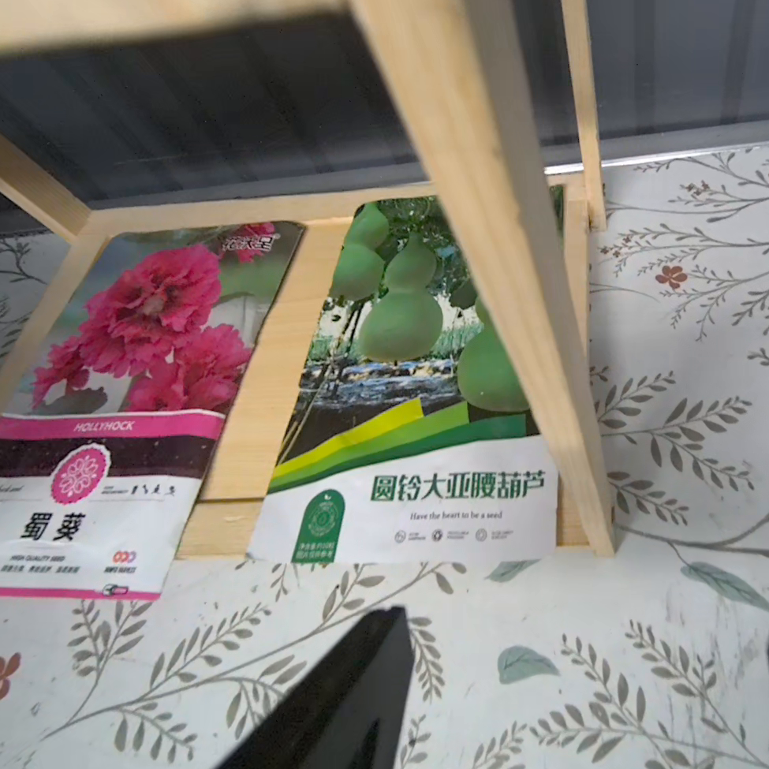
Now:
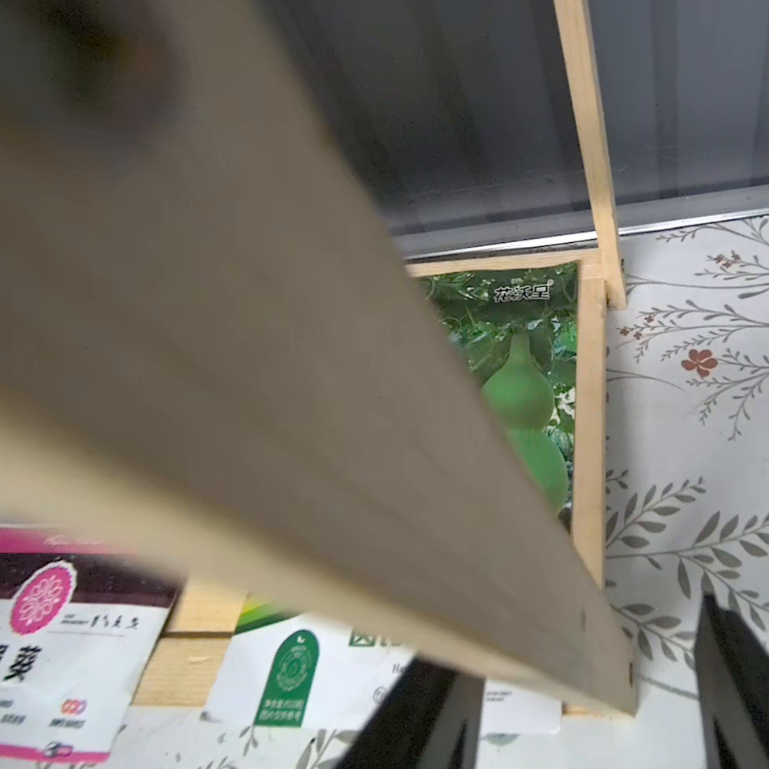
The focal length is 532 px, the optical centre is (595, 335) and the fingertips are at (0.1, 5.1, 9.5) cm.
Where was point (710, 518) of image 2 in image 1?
[678, 403]
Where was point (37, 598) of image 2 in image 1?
[75, 474]
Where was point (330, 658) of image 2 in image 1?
[354, 511]
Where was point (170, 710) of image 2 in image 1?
[212, 559]
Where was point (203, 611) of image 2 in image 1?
[233, 481]
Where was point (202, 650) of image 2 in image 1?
[236, 511]
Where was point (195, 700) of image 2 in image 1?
[234, 549]
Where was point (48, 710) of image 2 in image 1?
[100, 560]
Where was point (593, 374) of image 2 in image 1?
[578, 284]
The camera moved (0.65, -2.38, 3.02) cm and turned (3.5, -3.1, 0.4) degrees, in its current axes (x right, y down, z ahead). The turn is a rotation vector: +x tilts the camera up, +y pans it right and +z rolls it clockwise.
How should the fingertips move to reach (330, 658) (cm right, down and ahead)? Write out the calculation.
Same point in image 1: (354, 511)
Lens distortion: small
With the camera's turn undone = (354, 511) rotated by (-3.5, 3.1, -0.4) degrees = (384, 545)
Parallax in y = 545 − 658 = -113 px
Pixels from centre = 545 − 335 = 210 px
Depth = (focal length × move down − pixels from centre × move ahead) ÷ parallax = (532 × (-2.38) − 210 × 3.02) ÷ (-113) = (-1266.16 − 634.2) ÷ (-113) = -1900.36 ÷ (-113) = 16.8 cm
Right of the camera ≈ -8.4 cm
Down from the camera ≈ 9.5 cm
From the fingertips = (right, down, depth) − fingertips = (-8.4, 9.5, 16.8) − (0.1, 5.1, 9.5) = (-8.5, 4.4, 7.3) cm
Would closing now pinch that exact spot? no
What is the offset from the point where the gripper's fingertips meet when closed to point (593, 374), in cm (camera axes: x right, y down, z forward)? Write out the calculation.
Same point in image 1: (578, 284)
Lens distortion: small, but non-square pixels can throw off triangulation
Estimated depth ≈ 22.7 cm
Right of the camera ≈ -0.1 cm
Down from the camera ≈ 1.5 cm
From the fingertips = (right, down, depth) − fingertips = (-0.1, 1.5, 22.7) − (0.1, 5.1, 9.5) = (-0.2, -3.6, 13.2) cm
Would closing now pinch that exact spot? no
